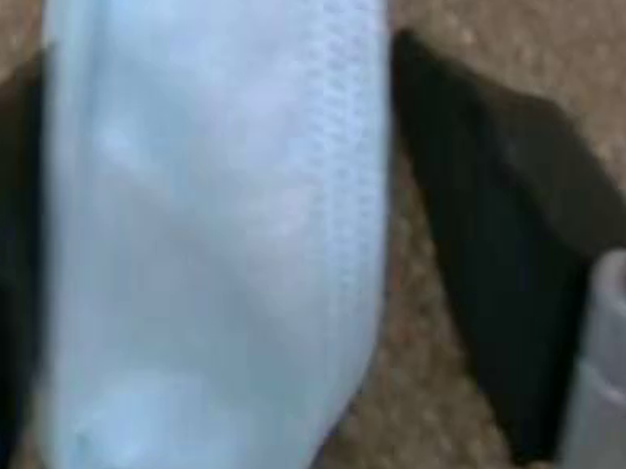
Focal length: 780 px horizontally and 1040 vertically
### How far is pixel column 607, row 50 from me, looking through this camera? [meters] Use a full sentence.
The z-distance from the camera to pixel column 607, row 50 is 0.134 meters.

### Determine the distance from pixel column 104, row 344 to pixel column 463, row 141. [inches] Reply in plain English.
Straight-line distance, pixel column 104, row 344 to pixel column 463, row 141: 2.2 inches.

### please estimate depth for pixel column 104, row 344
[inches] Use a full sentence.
Along the camera's viewing axis, pixel column 104, row 344 is 4.6 inches out.

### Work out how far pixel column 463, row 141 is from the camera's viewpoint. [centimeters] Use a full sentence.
From the lens, pixel column 463, row 141 is about 10.8 centimeters away.

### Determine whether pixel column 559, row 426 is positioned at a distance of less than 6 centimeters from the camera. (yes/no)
No.

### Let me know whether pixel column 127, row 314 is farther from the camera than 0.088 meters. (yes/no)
Yes.

